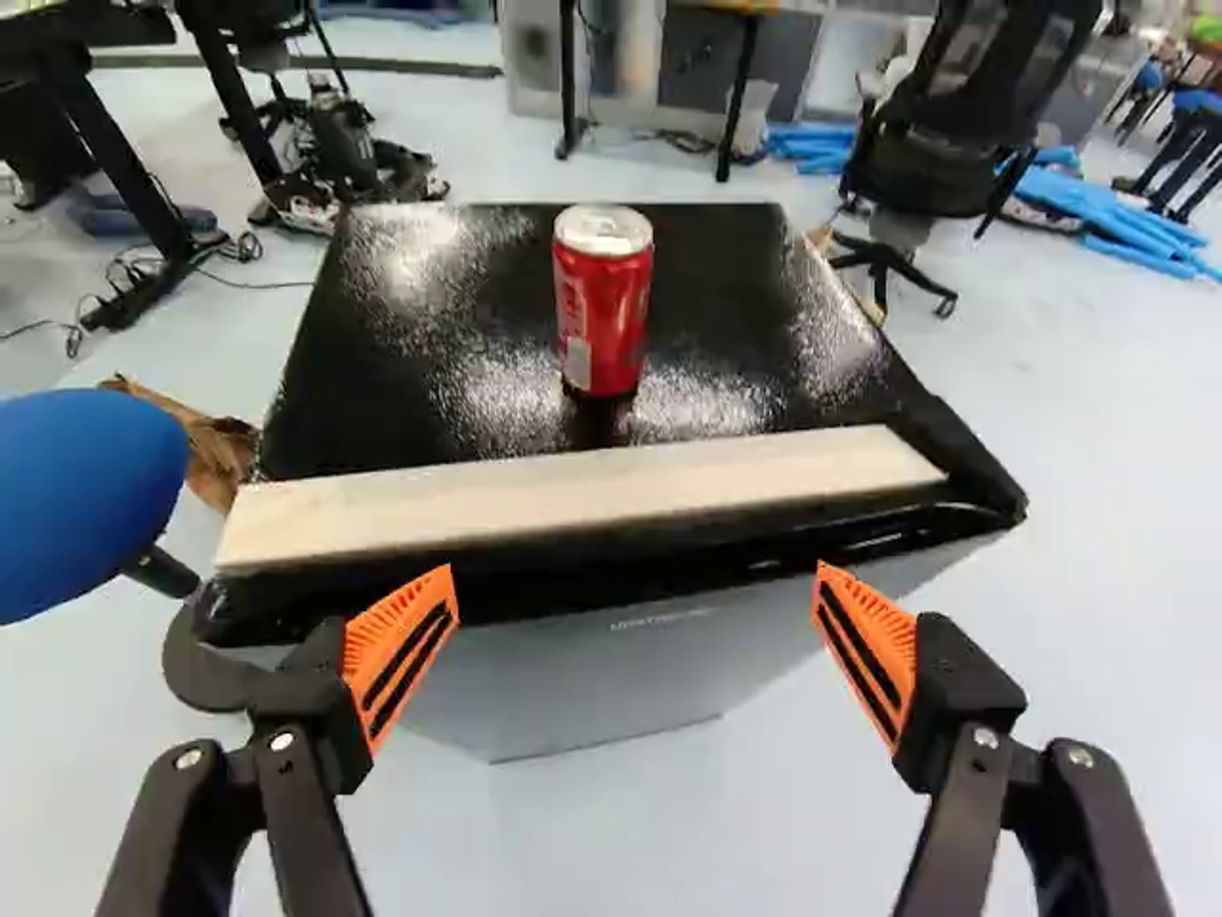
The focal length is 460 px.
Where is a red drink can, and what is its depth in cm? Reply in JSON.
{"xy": [602, 308], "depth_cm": 27.5}
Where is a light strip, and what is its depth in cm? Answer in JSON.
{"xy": [575, 497], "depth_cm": 27.5}
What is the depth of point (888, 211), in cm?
161.9
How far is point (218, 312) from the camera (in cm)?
152.3
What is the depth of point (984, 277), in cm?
206.1
